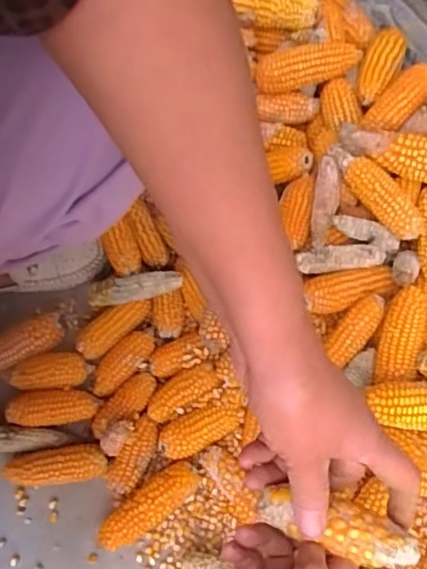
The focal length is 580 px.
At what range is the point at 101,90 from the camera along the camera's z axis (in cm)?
28.3

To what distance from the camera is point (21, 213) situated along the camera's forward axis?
15.20 inches

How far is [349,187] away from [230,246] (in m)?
0.361

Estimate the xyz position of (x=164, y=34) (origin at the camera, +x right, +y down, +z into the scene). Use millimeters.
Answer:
(-22, -112, 268)

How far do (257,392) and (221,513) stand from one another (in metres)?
0.332

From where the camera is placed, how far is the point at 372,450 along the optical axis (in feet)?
1.048

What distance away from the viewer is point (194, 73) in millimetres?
271

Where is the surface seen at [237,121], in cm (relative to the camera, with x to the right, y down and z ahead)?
(1.1, -7.6, 27.8)

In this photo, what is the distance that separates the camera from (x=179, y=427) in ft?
1.896

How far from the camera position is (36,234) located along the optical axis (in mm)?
399

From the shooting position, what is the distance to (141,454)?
0.576 m

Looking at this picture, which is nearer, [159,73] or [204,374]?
[159,73]

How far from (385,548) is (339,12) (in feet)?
1.988

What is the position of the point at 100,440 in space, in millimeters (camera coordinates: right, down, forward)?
(-117, 161, 577)

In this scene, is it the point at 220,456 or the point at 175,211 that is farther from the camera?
the point at 220,456

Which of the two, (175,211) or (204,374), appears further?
(204,374)

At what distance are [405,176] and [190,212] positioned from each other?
0.383 metres

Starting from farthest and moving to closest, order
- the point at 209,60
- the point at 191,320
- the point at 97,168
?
the point at 191,320, the point at 97,168, the point at 209,60

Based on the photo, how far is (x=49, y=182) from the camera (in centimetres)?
37.5

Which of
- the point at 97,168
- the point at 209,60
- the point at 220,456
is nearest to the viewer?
the point at 209,60

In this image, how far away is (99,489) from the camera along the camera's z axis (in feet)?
1.940

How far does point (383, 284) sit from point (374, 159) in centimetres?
12.7

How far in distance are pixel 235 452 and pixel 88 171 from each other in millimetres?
344
